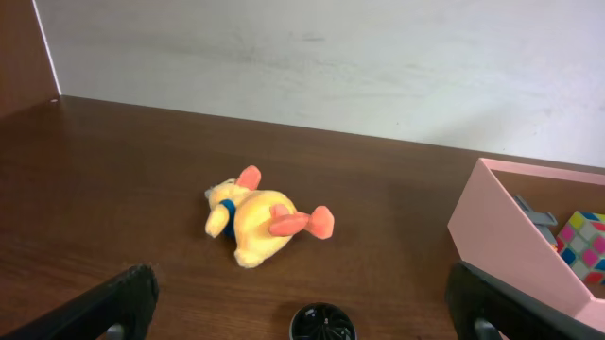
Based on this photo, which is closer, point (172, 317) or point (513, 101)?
point (172, 317)

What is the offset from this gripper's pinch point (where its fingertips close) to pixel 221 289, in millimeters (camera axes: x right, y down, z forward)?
(-76, 77, 192)

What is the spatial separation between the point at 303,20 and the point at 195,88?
0.254 meters

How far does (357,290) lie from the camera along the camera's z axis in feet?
0.987

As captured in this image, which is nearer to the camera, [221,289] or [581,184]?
[221,289]

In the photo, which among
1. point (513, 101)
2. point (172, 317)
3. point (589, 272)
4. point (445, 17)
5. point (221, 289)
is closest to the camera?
point (172, 317)

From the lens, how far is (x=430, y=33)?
524 mm

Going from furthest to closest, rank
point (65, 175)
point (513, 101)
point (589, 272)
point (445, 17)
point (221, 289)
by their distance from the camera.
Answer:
point (513, 101) > point (445, 17) > point (65, 175) > point (589, 272) > point (221, 289)

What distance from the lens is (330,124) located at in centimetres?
62.8

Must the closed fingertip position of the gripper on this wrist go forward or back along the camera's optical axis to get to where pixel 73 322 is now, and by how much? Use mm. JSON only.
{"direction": "back", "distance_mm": 33}

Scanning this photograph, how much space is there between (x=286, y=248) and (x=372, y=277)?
0.096m

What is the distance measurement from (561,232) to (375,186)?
0.232 meters

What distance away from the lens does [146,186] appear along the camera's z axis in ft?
1.345

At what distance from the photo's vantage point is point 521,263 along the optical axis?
0.255 meters

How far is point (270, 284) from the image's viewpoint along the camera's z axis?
29.6 cm

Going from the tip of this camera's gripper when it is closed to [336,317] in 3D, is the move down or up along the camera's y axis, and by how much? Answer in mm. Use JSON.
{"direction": "down", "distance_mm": 85}

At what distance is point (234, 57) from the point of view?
57.8 cm

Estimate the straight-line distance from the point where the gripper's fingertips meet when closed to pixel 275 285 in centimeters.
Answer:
21.7

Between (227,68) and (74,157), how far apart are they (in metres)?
0.298

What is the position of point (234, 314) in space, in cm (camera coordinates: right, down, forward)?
(-6.0, 12.5, 26.7)

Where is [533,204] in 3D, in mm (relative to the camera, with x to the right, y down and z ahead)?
(277, 40, 366)

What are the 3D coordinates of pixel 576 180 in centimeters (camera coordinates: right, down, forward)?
(30.8, 1.1, 34.3)

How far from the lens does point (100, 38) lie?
0.586 metres

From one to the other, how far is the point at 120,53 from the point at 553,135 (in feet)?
2.828

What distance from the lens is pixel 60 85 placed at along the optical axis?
2.108 feet

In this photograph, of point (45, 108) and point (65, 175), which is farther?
point (45, 108)

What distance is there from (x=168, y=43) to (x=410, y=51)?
448 mm
